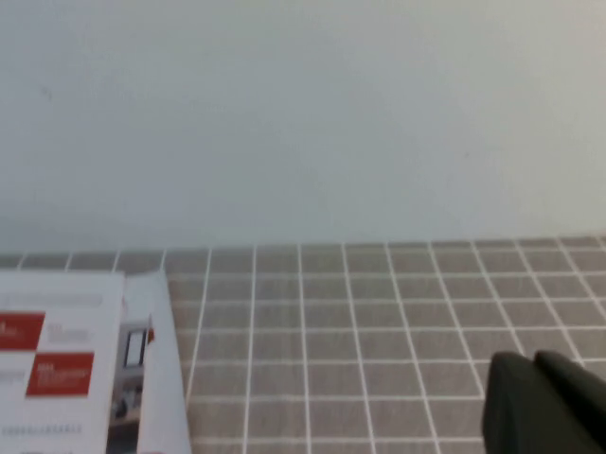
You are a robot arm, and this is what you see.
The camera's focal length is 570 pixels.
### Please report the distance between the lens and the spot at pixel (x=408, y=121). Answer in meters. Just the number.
0.541

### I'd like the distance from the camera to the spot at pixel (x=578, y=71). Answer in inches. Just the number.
20.6

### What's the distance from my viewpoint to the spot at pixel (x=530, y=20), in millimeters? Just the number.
491

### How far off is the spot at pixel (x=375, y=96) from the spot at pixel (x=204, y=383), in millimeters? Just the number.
293

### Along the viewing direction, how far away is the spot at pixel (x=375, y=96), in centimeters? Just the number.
52.3

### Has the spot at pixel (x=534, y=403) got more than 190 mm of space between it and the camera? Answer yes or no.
No.

